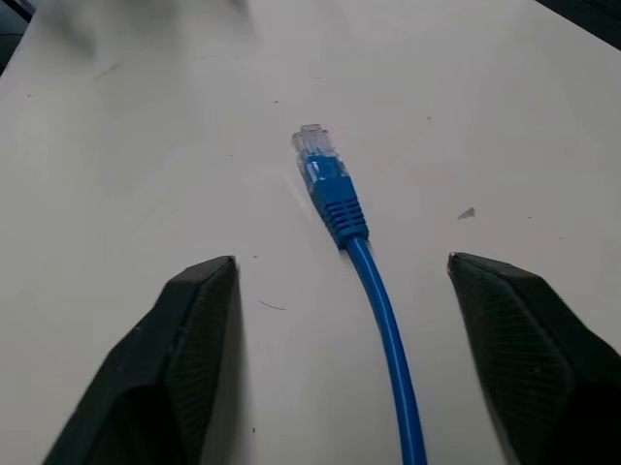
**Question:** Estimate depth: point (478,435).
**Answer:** That's 3.2 inches.

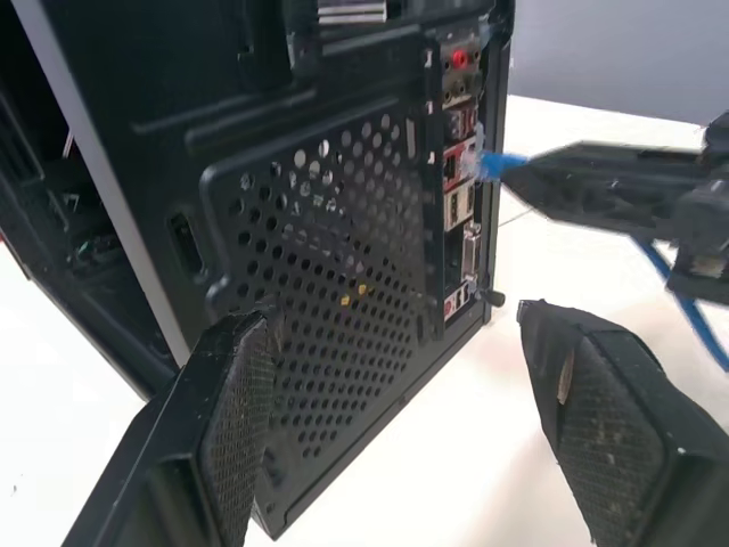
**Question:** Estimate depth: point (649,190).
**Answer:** That's 5.5 inches.

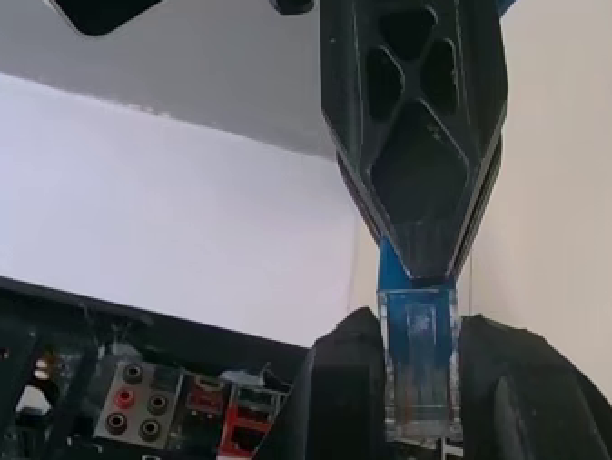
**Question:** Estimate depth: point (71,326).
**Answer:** That's 10.7 inches.

